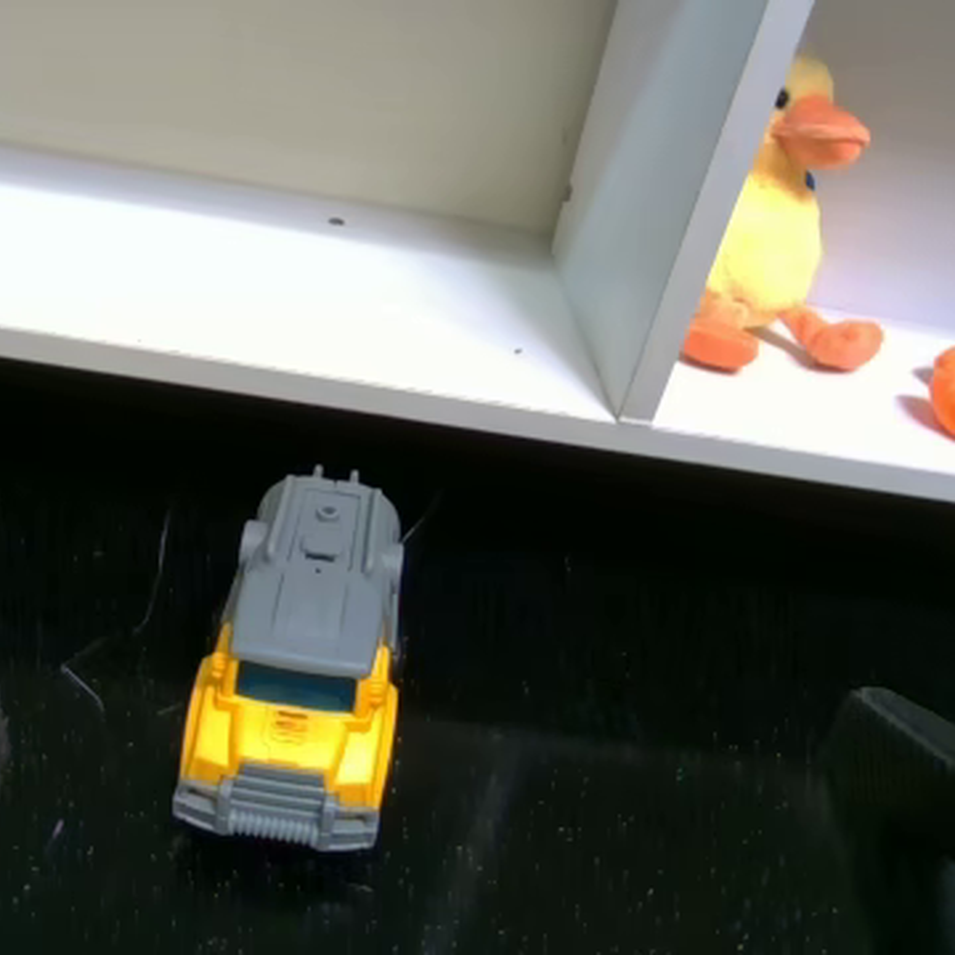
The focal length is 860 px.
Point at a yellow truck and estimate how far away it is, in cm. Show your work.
Pixel: (295, 699)
Endpoints: (271, 837), (331, 481)
Apparent span = sqrt((331 - 271)**2 + (837 - 481)**2) = 361 px
Physical span ~ 10.8 cm
Distance from the camera = focal length * physical span / apparent span = 860 * 10.8 / 361 = 25.7 cm
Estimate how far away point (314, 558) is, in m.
0.25
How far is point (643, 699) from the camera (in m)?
0.32
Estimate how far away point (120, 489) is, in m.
0.38
